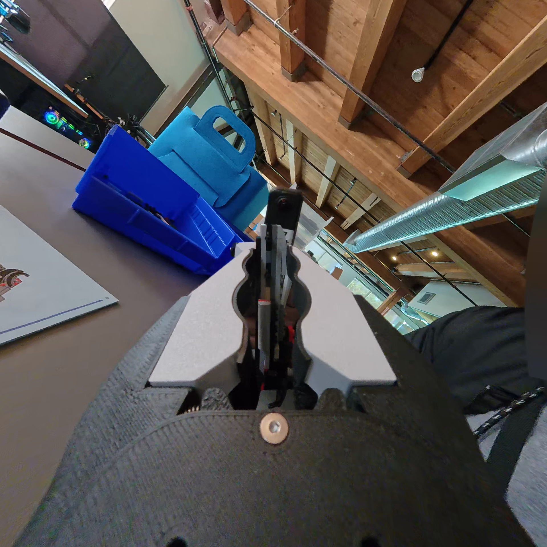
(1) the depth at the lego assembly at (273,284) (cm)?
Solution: 14.3 centimetres.
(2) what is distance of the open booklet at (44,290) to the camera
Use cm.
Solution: 16.1 centimetres.
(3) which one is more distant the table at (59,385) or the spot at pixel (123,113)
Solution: The spot at pixel (123,113).
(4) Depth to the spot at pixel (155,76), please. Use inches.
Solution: 148.1 inches.
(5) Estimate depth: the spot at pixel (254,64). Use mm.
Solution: 3858 millimetres.
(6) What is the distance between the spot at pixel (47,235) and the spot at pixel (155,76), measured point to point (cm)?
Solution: 507.8 centimetres.
